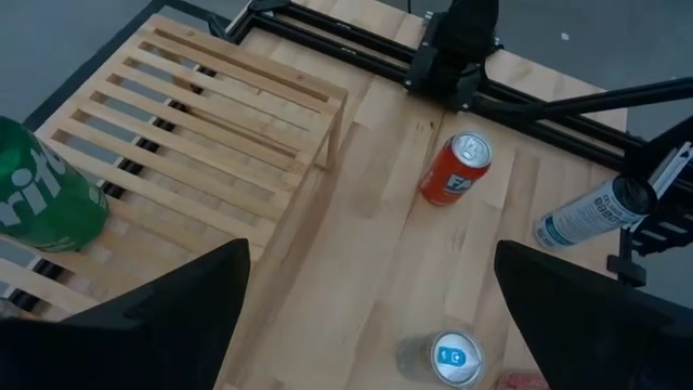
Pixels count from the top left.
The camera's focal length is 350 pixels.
If you number the objects in this photo along a horizontal line so that the green aluminium can at pixel [54, 205] gets a larger number than the slim can at pixel [460, 166], do you start counting from the right or left? Answer: right
If only the right half of the picture were kept, would the green aluminium can at pixel [54, 205] be cropped out? Answer: yes
Which way does the slim can at pixel [460, 166] travel if it's shoved outward, away from the photo's middle, right or left? Answer: right
